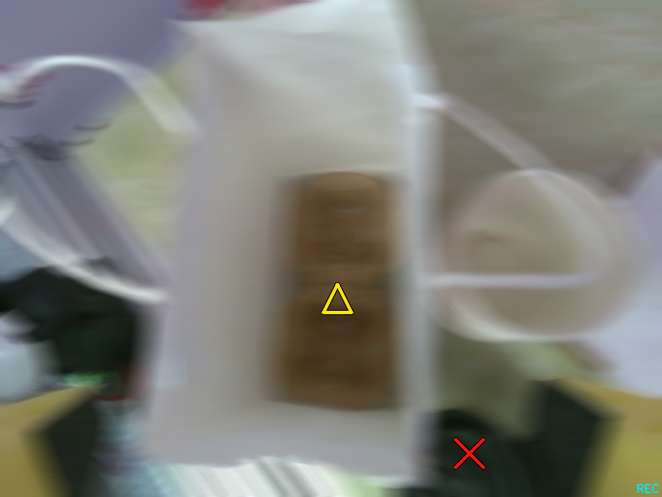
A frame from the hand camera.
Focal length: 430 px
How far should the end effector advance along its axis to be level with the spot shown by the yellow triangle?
Around 0.262 m forward.
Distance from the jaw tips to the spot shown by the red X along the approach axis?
0.121 m forward.
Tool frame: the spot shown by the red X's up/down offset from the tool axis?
0.172 m down.
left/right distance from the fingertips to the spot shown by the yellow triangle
It's 0.021 m right.
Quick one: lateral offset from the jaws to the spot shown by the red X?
Estimate: 0.100 m right.
